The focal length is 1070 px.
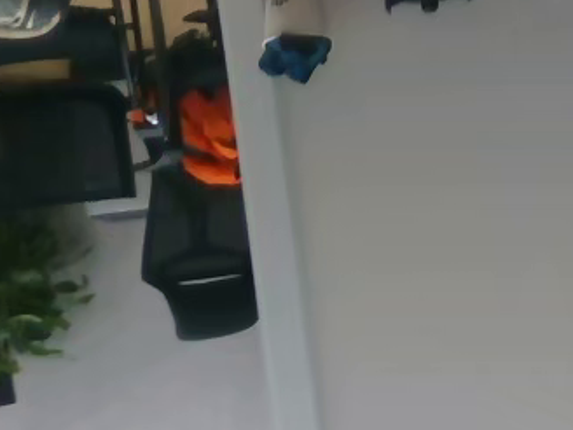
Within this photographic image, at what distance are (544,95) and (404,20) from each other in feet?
0.639

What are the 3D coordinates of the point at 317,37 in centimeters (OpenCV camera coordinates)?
(3.8, -21.5, 130.8)

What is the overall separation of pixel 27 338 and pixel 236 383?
2.535ft

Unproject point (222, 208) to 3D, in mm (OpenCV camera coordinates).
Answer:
(-177, -17, 3016)

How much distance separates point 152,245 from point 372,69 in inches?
72.61

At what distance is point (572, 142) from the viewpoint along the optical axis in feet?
4.151

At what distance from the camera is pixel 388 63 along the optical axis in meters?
1.327

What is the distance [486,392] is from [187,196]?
1.820 meters

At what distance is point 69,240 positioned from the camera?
12.875ft

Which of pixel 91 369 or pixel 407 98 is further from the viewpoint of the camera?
pixel 91 369

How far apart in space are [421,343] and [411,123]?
0.280 meters

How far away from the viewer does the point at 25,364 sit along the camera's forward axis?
4019 mm

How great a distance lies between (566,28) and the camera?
125.3 centimetres

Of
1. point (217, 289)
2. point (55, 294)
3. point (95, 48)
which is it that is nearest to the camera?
point (95, 48)

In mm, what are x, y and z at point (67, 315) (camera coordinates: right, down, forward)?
(-787, 365, 3944)

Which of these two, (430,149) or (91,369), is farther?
(91,369)

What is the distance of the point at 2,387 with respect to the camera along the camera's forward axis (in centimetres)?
403.3

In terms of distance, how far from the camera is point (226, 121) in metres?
2.868

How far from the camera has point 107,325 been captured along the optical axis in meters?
3.905

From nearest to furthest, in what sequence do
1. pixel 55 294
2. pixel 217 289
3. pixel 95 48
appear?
pixel 95 48 → pixel 217 289 → pixel 55 294

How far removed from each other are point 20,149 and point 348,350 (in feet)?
5.196

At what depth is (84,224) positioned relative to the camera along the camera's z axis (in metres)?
3.903

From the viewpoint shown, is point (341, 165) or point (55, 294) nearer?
point (341, 165)
